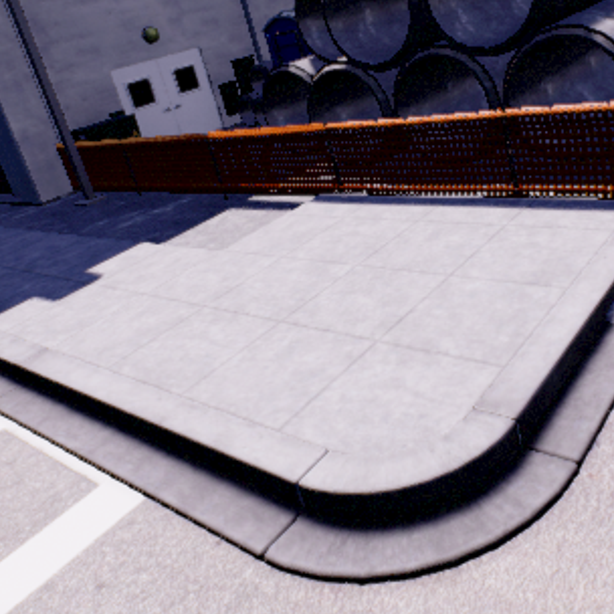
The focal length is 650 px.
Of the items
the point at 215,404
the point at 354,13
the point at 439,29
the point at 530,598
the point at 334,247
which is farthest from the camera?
the point at 354,13

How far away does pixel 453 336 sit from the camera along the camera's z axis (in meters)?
5.48

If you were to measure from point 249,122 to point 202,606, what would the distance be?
55.0 feet

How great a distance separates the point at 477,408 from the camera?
455 centimetres

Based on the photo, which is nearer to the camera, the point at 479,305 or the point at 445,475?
the point at 445,475

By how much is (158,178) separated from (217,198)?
188cm

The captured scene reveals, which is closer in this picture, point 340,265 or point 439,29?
point 340,265

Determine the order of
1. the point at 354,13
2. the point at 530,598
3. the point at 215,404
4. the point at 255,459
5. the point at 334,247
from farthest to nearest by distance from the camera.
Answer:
the point at 354,13 > the point at 334,247 > the point at 215,404 > the point at 255,459 > the point at 530,598

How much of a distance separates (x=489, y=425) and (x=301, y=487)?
1293 millimetres

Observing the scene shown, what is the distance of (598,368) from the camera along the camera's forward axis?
15.9 feet

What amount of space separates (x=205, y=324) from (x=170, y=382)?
1.05 meters

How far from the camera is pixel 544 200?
7.51 metres

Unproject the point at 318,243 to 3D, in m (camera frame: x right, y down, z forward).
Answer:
(0.17, -0.86, 8.33)

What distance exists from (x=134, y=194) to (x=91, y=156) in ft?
4.91

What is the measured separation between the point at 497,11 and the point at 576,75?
1.85 m

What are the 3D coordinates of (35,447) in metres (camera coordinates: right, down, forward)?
(-2.41, 1.20, 6.44)

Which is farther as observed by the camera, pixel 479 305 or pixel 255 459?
pixel 479 305

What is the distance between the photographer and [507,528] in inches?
154

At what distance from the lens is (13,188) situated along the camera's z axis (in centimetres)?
1735

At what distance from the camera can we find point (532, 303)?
5552 millimetres

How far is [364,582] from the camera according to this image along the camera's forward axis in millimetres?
3979

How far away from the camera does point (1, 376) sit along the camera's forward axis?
7.89 meters

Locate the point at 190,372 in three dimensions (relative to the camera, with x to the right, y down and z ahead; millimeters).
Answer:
(-1027, 548, 6256)
